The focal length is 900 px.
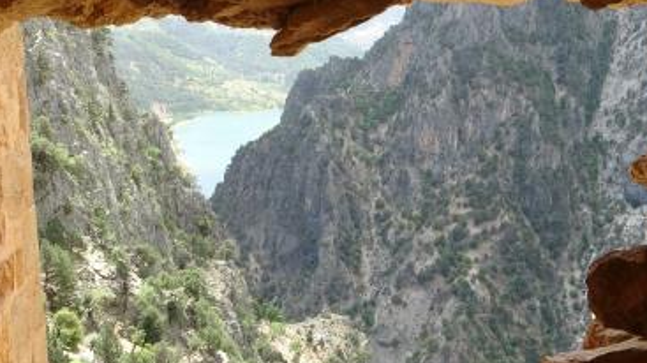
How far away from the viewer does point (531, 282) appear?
48.1 metres

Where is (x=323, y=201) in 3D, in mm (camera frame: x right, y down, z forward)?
(11, 1318, 58091)

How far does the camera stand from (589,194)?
173 ft

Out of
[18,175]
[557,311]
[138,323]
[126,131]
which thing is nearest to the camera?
[18,175]

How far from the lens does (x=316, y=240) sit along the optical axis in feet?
191

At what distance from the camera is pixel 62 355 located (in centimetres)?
1592

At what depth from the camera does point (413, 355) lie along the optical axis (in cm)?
4755

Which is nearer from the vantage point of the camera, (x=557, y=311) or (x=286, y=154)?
(x=557, y=311)

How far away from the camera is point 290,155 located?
61395 mm

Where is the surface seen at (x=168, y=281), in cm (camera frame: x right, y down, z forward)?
(-473, 305, 2752)

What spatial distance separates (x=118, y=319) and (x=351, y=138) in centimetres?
3909

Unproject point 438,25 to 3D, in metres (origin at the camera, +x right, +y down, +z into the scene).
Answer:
(7.63, -10.37, 59.43)

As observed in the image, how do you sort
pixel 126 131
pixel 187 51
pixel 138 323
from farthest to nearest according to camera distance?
pixel 187 51
pixel 126 131
pixel 138 323

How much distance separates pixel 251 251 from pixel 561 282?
2212 cm

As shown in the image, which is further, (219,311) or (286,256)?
(286,256)

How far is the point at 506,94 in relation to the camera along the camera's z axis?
56.7 m

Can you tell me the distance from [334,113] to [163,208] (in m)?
24.5

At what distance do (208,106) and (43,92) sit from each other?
25.9 meters

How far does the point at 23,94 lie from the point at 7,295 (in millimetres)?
1205

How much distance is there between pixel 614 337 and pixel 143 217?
30592 millimetres

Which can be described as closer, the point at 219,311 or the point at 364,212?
the point at 219,311

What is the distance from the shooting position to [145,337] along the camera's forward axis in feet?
71.9

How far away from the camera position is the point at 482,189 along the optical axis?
53.4 metres
